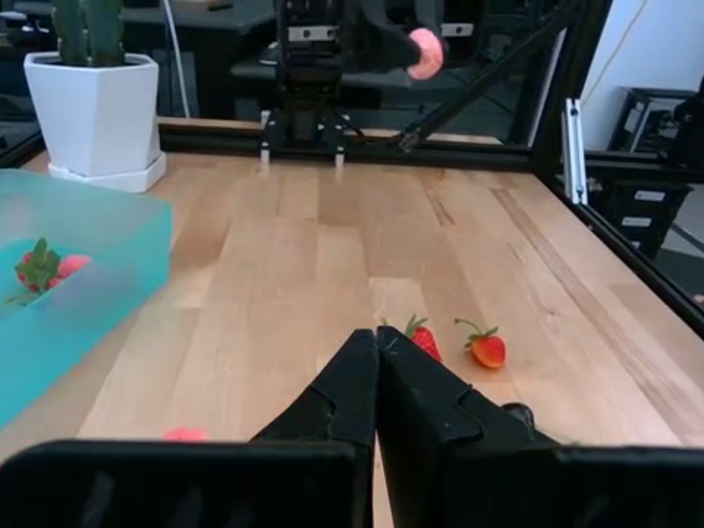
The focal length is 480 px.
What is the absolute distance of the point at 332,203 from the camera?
1.925 ft

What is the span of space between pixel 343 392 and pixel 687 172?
2.882 ft

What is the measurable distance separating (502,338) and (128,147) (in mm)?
451

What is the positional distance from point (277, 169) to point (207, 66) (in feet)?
1.470

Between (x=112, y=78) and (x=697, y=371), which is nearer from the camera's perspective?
(x=697, y=371)

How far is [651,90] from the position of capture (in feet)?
10.454

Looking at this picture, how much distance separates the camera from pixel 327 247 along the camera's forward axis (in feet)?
1.616

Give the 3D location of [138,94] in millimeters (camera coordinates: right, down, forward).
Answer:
(-237, -188, 515)

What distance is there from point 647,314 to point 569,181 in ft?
0.920

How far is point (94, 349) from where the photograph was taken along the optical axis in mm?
334

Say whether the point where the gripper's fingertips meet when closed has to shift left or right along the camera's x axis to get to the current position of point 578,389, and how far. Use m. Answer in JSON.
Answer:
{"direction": "right", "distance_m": 0.159}

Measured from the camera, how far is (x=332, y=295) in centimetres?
42.1

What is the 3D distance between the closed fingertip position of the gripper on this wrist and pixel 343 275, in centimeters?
34.2

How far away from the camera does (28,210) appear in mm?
435

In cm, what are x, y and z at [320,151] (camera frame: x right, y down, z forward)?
(-4.7, -16.4, 69.4)

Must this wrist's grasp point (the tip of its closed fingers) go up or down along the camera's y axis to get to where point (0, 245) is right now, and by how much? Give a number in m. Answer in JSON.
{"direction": "up", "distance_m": 0.037}

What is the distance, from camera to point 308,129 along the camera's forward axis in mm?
688

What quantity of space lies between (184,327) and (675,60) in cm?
373.1

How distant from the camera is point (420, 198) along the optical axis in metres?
0.625

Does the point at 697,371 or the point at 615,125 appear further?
the point at 615,125

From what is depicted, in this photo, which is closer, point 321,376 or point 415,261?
point 321,376

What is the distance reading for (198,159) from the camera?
675 mm

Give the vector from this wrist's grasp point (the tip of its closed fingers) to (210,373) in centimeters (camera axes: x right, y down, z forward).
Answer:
(-10.5, 5.6, 21.7)

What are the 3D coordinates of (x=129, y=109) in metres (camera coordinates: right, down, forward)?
(-0.247, -0.171, 0.514)

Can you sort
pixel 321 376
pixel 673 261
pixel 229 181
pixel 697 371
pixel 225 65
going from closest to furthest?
1. pixel 321 376
2. pixel 697 371
3. pixel 229 181
4. pixel 225 65
5. pixel 673 261

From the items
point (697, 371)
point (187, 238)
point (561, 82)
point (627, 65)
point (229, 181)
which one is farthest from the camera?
point (627, 65)

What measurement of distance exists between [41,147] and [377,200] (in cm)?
48.6
